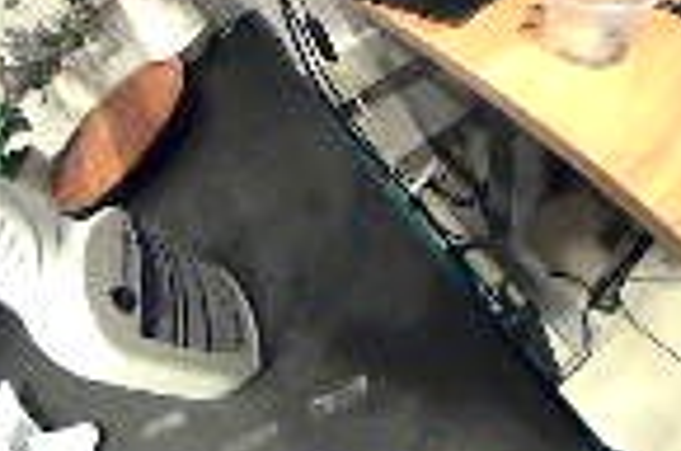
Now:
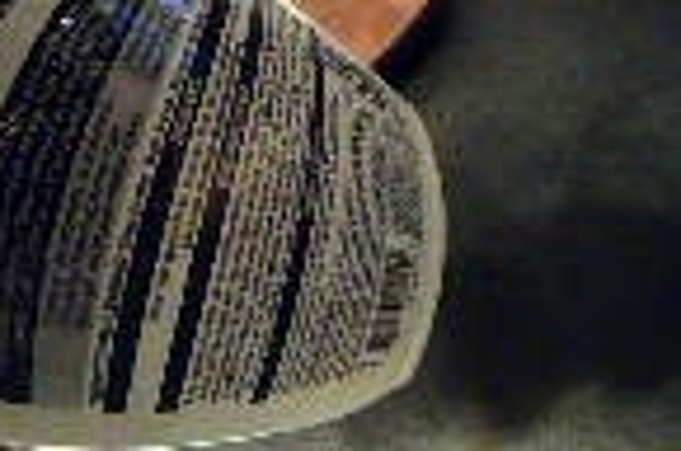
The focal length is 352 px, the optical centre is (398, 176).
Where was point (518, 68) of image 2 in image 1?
[206, 170]
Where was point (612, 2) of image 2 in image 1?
[271, 119]
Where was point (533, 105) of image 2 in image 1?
[202, 197]
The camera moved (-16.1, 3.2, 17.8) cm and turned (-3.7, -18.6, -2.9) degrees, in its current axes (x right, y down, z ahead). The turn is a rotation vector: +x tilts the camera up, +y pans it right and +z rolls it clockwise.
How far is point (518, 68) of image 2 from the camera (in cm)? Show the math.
In image 1: (206, 170)
Lens distortion: too large to triangulate
Estimated depth ≈ 21.6 cm
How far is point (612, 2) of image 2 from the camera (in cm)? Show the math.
In image 1: (271, 119)
Lens distortion: too large to triangulate
Estimated depth ≈ 20.9 cm
